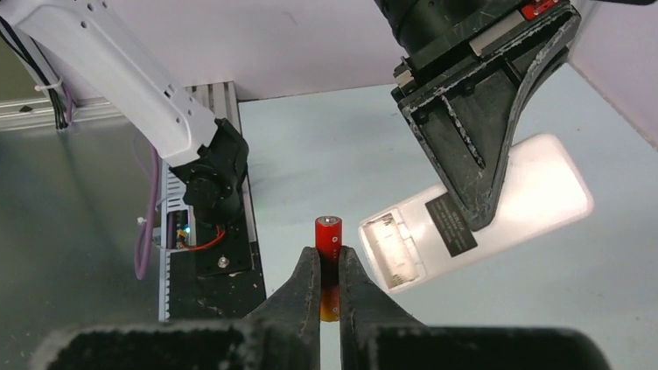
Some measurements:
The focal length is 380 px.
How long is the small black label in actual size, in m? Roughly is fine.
0.04 m
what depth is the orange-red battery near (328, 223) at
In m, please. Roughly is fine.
0.14 m
